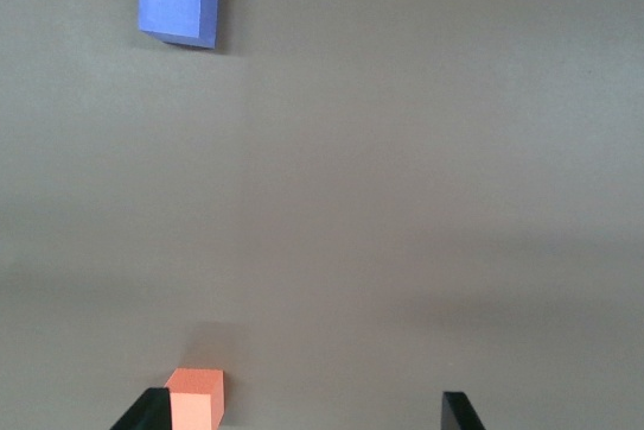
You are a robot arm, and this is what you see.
* **the blue block @ (178, 1) up/down from approach axis (gripper frame) (centimeters):** up 24.9
* **the blue block @ (178, 1) lateral displacement from the fingertips (centimeters):** left 14.3
* **distance from camera to the orange block @ (197, 390) (centimeters):** 54.8
* **the orange block @ (197, 390) side-to-side offset from the fingertips (centimeters):** left 15.8
* **end effector approach distance the blue block @ (178, 1) (centimeters):** 30.9
